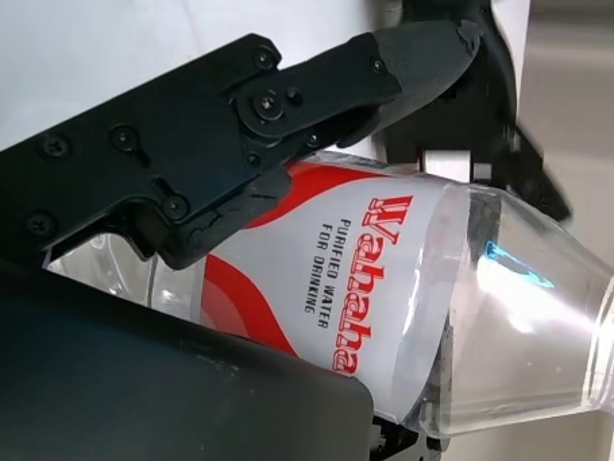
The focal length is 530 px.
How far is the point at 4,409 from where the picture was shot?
5.2cm

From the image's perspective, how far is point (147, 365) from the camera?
0.063m

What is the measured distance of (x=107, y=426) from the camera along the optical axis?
0.059 m

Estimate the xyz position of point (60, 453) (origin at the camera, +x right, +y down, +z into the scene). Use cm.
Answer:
(-2.6, 2.3, 5.5)

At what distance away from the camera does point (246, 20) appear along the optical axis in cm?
22.7

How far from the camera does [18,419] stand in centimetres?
5.3

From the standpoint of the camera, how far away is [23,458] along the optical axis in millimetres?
53

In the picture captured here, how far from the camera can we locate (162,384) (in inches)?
2.52

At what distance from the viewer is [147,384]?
0.206 feet

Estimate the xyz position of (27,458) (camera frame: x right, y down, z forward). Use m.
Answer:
(-0.028, 0.023, 0.053)

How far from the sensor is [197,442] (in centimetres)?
6.7
